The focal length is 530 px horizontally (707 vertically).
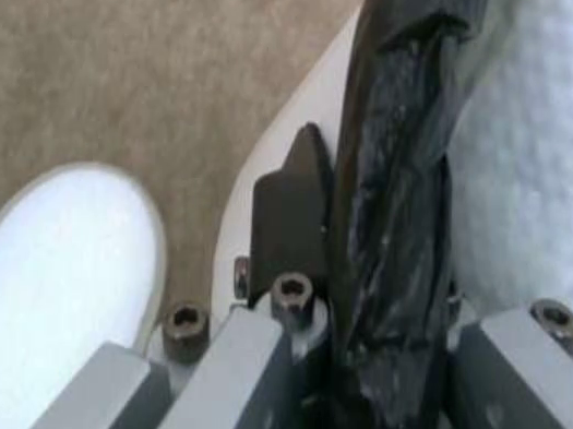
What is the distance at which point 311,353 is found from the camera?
9.2 centimetres

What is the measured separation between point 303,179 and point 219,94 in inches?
12.44

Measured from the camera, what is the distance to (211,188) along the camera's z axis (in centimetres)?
39.6

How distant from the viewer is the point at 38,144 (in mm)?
344

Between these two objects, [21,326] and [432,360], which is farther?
[21,326]

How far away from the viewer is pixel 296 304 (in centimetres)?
9.4

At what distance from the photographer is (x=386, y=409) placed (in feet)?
0.28

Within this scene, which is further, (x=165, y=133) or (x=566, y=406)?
(x=165, y=133)

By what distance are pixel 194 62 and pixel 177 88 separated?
0.02 m

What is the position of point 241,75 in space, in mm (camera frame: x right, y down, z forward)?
(-37, -86, 433)

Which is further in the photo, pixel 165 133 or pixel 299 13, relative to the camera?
pixel 299 13

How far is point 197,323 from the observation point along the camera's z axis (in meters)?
0.10

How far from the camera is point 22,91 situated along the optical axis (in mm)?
343

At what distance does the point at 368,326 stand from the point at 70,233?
11.06 inches

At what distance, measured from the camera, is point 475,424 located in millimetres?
90

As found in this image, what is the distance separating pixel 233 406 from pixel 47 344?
0.864 feet

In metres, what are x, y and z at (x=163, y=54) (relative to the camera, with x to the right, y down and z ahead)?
(-0.094, -0.093, 0.402)
